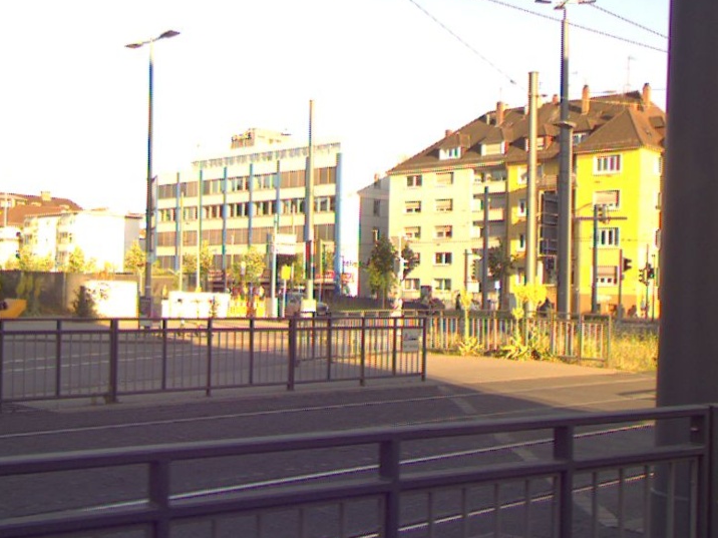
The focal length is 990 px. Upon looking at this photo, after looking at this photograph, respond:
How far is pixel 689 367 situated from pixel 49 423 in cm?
634

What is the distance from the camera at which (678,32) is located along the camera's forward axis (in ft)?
14.9

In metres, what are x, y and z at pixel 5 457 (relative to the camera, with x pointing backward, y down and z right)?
(-7.27, 1.39, -2.71)

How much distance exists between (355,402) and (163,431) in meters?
3.29

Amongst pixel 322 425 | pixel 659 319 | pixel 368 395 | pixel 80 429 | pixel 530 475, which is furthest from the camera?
pixel 368 395

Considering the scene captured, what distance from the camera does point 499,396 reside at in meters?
12.7

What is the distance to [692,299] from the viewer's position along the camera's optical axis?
176 inches

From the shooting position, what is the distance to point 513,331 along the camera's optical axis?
20797 millimetres

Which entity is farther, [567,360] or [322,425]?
[567,360]

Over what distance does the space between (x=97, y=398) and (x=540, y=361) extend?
32.1 ft

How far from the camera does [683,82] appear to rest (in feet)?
15.0

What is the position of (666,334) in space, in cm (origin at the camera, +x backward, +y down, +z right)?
(-456, 28, 134)

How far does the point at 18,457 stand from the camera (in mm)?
7258

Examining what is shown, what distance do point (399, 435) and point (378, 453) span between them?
91 cm

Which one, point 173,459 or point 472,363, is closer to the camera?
point 173,459

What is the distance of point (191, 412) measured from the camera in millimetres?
10199

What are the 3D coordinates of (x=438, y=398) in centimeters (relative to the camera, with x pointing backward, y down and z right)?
(-1229, 153, 95)

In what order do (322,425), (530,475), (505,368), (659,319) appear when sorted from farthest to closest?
(505,368) > (322,425) > (530,475) > (659,319)

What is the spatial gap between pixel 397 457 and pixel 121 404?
3624mm

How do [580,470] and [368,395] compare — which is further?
[368,395]

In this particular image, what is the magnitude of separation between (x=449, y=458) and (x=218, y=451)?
1850 millimetres

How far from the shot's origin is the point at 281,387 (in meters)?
12.6

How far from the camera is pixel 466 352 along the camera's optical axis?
19.9 metres
